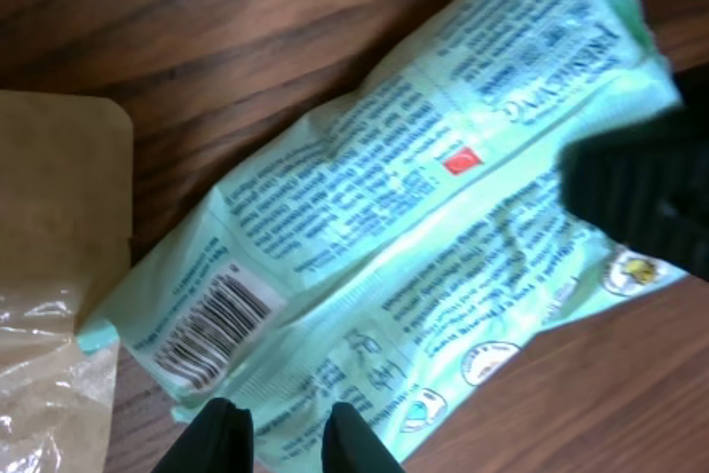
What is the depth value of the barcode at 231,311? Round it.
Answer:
It's 10 cm away.
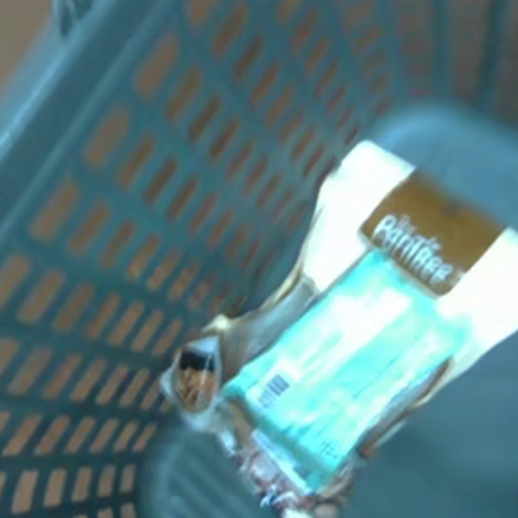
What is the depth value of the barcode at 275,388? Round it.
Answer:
It's 34 cm away.
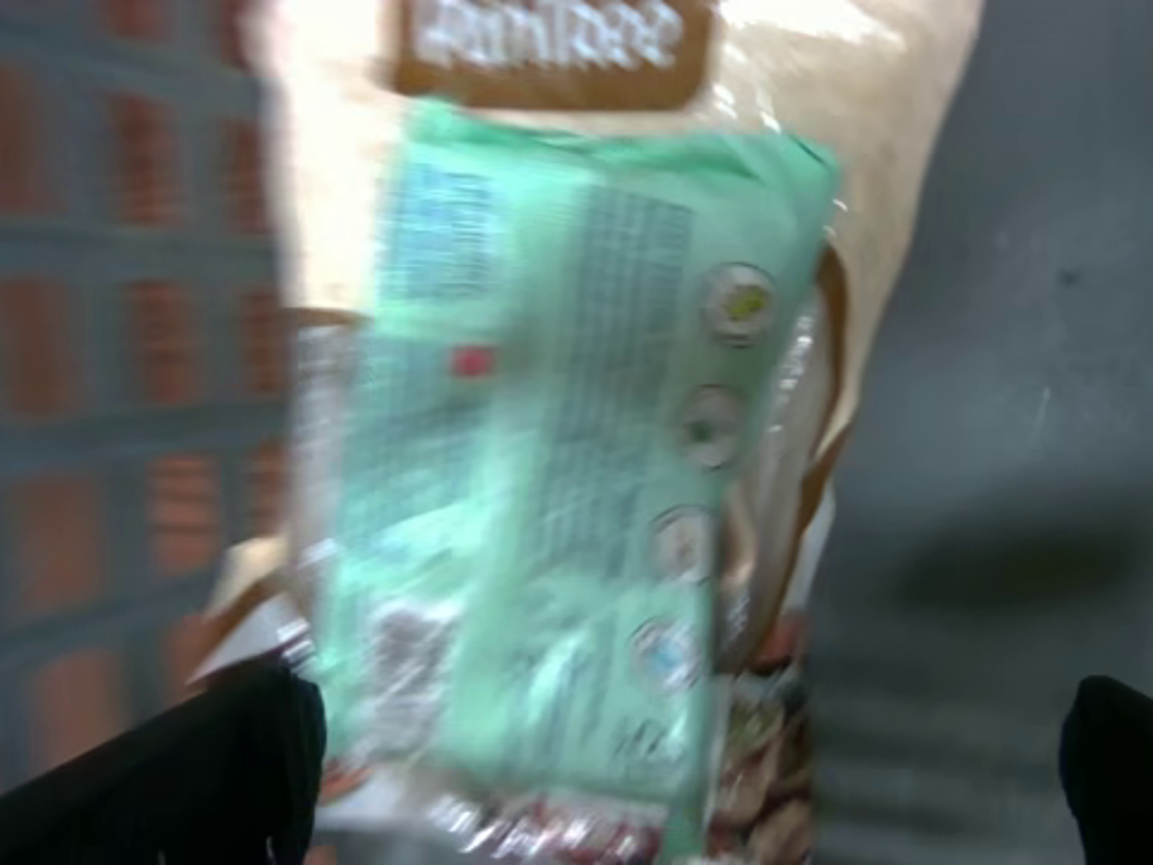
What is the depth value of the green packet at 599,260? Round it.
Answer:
It's 13 cm away.
